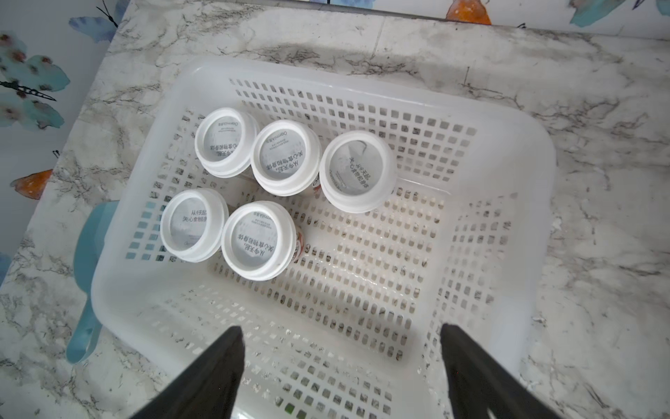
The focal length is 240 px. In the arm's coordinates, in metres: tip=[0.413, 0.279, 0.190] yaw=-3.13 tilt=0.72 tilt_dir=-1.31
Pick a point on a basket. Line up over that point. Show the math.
Basket: at (403, 268)
Spot straight below the gripper: (370, 293)
Offset right in the picture ≈ 0.036 m
Offset up in the picture ≈ 0.027 m
Picture right, in the arm's axes = (cos(yaw), sin(yaw)) = (cos(-3.13), sin(-3.13)) = (-1.000, -0.012)
Picture up, in the arm's axes = (-sin(yaw), cos(yaw)) = (0.012, -1.000)
Move = offset right × picture right + offset up × picture up = 0.036 × (-1.000, -0.012) + 0.027 × (0.012, -1.000) = (-0.036, -0.027) m
Target = tip + move = (0.413, 0.279) + (-0.036, -0.027) = (0.377, 0.252) m
Distance to move = √((-0.036)² + (-0.027)²) = 0.045 m
Already lined up (within 0.02 m)? 0.045 ≥ 0.02, so no
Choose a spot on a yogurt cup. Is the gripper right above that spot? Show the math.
Yogurt cup: at (357, 170)
Spot straight below the gripper: (370, 293)
Offset right in the picture ≈ -0.004 m
Offset up in the picture ≈ 0.104 m
Picture right, in the arm's axes = (cos(yaw), sin(yaw)) = (cos(-3.13), sin(-3.13)) = (-1.000, -0.012)
Picture up, in the arm's axes = (-sin(yaw), cos(yaw)) = (0.012, -1.000)
Move = offset right × picture right + offset up × picture up = -0.004 × (-1.000, -0.012) + 0.104 × (0.012, -1.000) = (0.005, -0.104) m
Target = tip + move = (0.413, 0.279) + (0.005, -0.104) = (0.418, 0.175) m
Distance to move = √(0.005² + (-0.104)²) = 0.104 m
Lined up (within 0.02 m)? 0.104 ≥ 0.02, so no
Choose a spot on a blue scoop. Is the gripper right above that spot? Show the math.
Blue scoop: at (82, 344)
Spot straight below the gripper: (370, 293)
Offset right in the picture ≈ -0.358 m
Offset up in the picture ≈ -0.065 m
Picture right, in the arm's axes = (cos(yaw), sin(yaw)) = (cos(-3.13), sin(-3.13)) = (-1.000, -0.012)
Picture up, in the arm's axes = (-sin(yaw), cos(yaw)) = (0.012, -1.000)
Move = offset right × picture right + offset up × picture up = -0.358 × (-1.000, -0.012) + (-0.065) × (0.012, -1.000) = (0.357, 0.069) m
Target = tip + move = (0.413, 0.279) + (0.357, 0.069) = (0.770, 0.348) m
Distance to move = √(0.357² + 0.069²) = 0.364 m
Lined up (within 0.02 m)? 0.364 ≥ 0.02, so no
